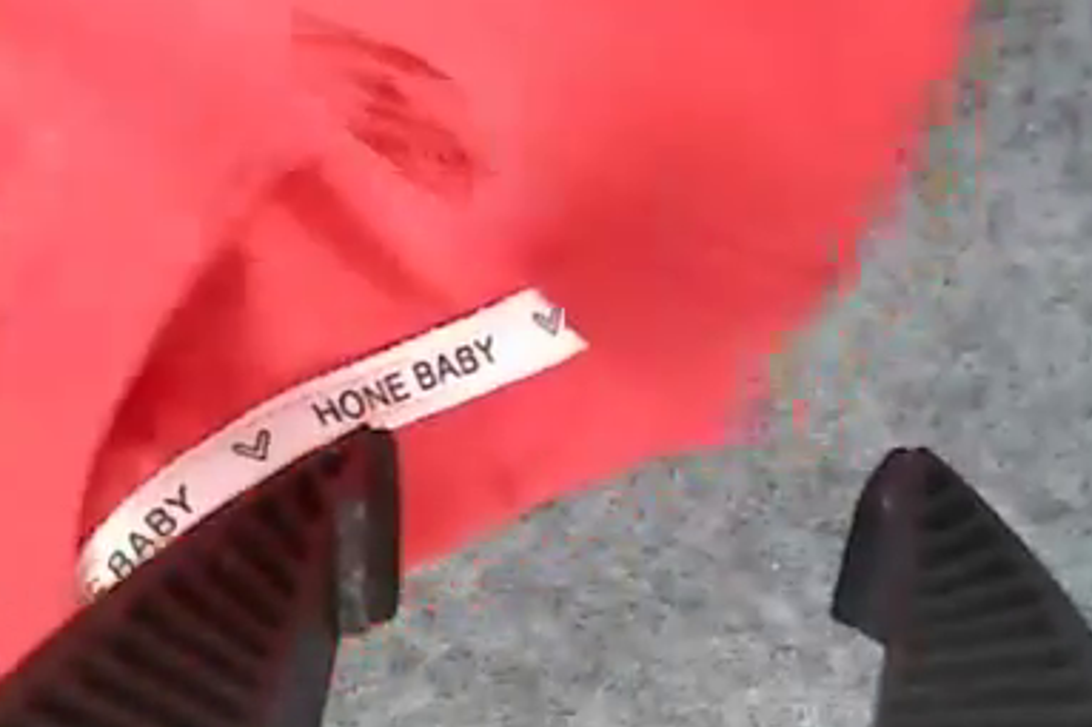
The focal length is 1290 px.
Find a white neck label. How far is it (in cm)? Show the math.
Location: (323, 406)
Endpoints: (85, 545), (559, 309)
Size in pixels = sqrt((559 - 85)**2 + (545 - 309)**2) = 530 px
Real size ~ 7.3 cm
Depth = focal length * real size / size in pixels = 1290 * 7.3 / 530 = 17.8 cm
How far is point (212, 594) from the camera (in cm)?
10.6
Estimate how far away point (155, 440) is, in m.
0.17
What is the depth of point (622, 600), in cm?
18.7
